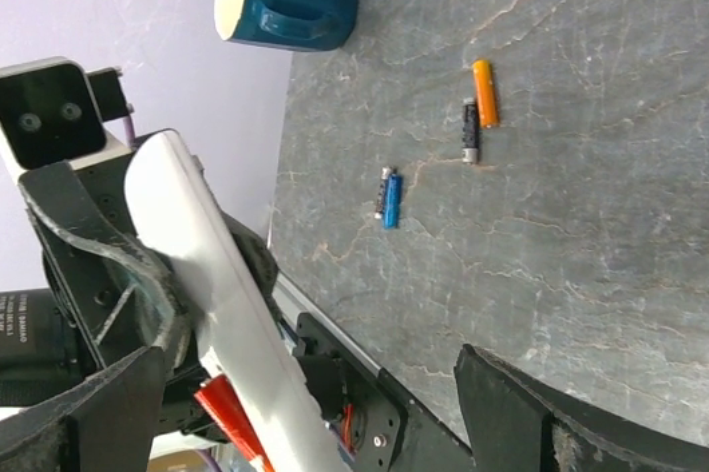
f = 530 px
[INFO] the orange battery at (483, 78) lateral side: right
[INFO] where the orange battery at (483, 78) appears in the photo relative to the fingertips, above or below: above
